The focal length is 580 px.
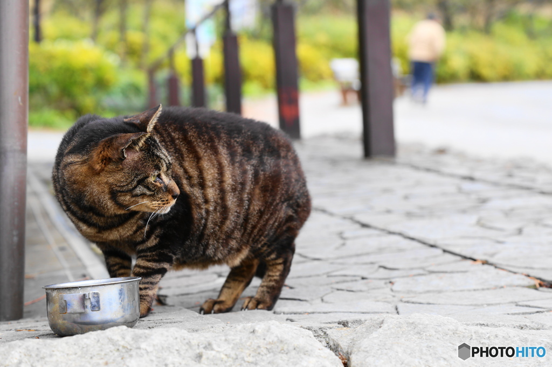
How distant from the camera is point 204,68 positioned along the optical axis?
13797 millimetres

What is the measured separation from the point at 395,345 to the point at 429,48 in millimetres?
13507

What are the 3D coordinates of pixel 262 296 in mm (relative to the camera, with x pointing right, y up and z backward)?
(-67, -576, -2963)

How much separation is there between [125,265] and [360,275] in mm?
1320

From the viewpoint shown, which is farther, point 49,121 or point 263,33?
point 263,33

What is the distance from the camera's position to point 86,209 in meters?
2.70

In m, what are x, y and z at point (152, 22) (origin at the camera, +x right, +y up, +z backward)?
(-6.67, 8.71, -31.59)

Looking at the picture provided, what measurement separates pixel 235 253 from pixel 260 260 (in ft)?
0.71

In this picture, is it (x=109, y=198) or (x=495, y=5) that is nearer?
(x=109, y=198)

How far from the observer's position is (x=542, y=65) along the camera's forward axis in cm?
2862

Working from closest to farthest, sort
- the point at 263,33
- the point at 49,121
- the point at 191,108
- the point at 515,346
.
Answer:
the point at 515,346
the point at 191,108
the point at 49,121
the point at 263,33

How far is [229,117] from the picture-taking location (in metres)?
3.13

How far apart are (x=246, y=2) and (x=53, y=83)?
625cm

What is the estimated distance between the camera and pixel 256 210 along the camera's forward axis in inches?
116

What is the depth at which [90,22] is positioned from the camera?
31.3 metres

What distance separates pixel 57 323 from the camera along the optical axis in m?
2.09

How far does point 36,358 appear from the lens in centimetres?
169

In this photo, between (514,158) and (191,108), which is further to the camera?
(514,158)

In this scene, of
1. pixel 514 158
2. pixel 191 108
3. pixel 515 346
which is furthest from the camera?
pixel 514 158

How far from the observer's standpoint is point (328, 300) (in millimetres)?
2963

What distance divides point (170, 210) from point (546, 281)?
1916 millimetres

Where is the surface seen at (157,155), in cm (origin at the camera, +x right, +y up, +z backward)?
(-55, 13, -270)

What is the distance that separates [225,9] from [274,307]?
8.82 m
